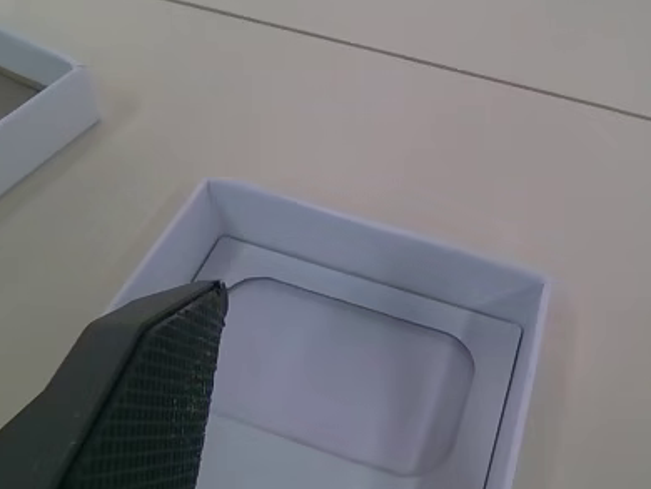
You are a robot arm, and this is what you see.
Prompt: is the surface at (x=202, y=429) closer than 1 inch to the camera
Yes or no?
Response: no

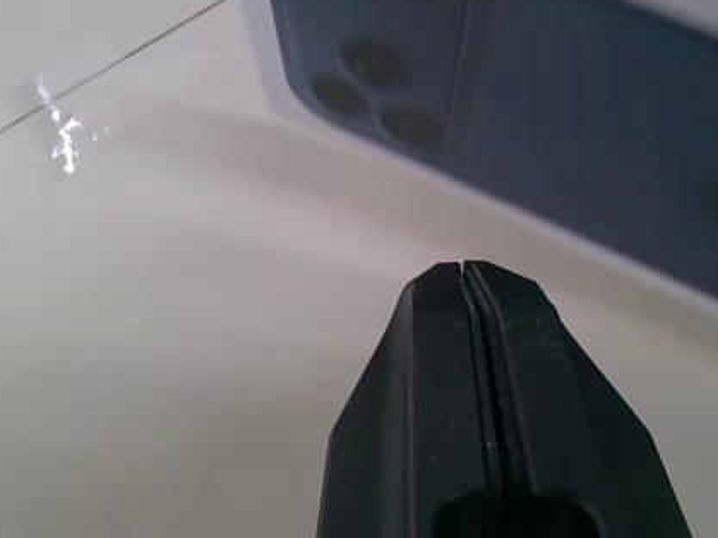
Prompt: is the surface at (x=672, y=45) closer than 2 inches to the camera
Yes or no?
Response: no

